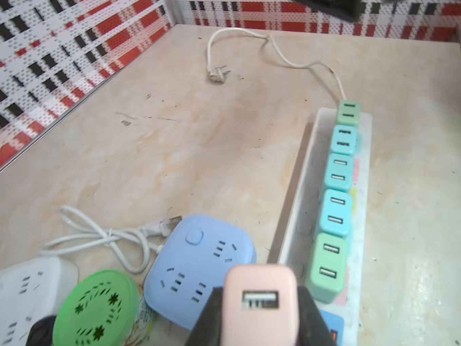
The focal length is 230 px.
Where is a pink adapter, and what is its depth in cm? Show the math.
Location: (260, 322)
Edge pixels: (221, 320), (299, 320)
Size in pixels = 299 - 221 = 78 px
True size ~ 2.5 cm
Distance from the camera = focal length * true size / size in pixels = 230 * 2.5 / 78 = 7.4 cm
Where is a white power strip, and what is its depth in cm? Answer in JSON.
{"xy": [23, 294], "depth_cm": 23.7}
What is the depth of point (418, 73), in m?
0.413
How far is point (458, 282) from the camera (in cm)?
22.3
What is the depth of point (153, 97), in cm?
47.0
